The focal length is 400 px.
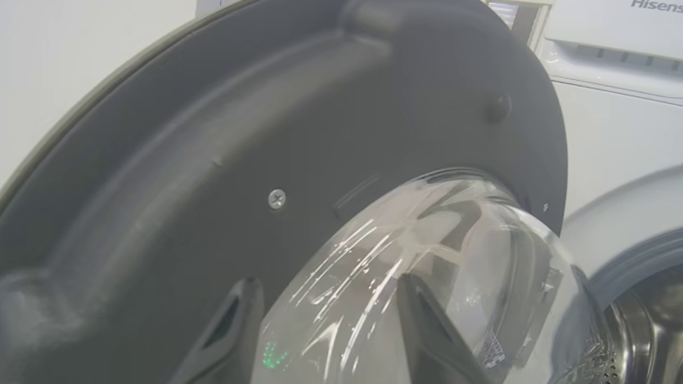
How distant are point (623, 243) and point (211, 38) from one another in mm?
416

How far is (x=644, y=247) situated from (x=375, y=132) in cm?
36.9

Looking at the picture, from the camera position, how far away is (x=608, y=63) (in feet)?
1.233

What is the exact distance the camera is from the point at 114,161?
0.106 m

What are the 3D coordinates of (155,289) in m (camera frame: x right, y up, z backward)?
(-0.050, -0.026, -0.107)

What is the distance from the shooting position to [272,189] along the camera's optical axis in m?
0.121

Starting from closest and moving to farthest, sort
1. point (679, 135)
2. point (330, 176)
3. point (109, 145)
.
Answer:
point (109, 145)
point (330, 176)
point (679, 135)

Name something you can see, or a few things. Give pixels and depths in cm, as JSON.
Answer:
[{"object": "door", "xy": [186, 176], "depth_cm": 10.8}]

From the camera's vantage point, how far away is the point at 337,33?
0.447 feet

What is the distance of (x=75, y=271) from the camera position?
104 mm

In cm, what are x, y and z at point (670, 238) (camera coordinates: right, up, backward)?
(30.1, -4.2, -36.6)

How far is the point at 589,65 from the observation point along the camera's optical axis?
383 mm

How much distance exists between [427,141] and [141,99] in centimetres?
9.8

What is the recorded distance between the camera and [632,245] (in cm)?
38.1

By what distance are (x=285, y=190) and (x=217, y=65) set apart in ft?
0.133

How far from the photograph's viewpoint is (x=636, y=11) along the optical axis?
367 millimetres

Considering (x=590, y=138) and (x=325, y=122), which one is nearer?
(x=325, y=122)

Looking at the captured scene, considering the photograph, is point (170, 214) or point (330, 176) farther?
point (330, 176)
